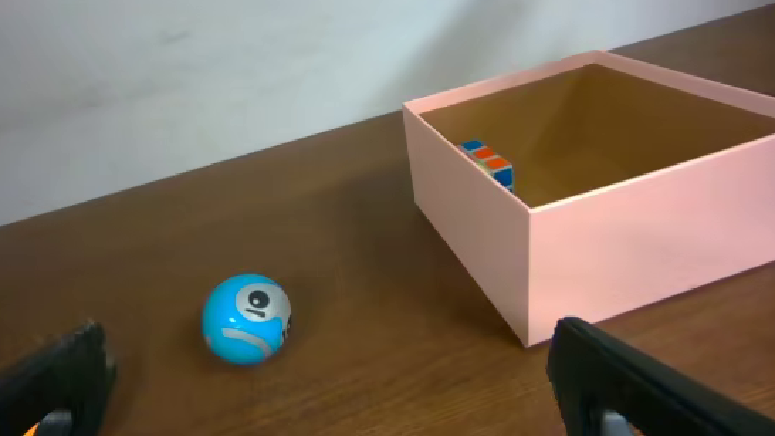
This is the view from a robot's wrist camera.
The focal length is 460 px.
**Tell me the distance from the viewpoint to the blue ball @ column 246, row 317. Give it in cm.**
28.6

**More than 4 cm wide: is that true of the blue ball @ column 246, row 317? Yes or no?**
Yes

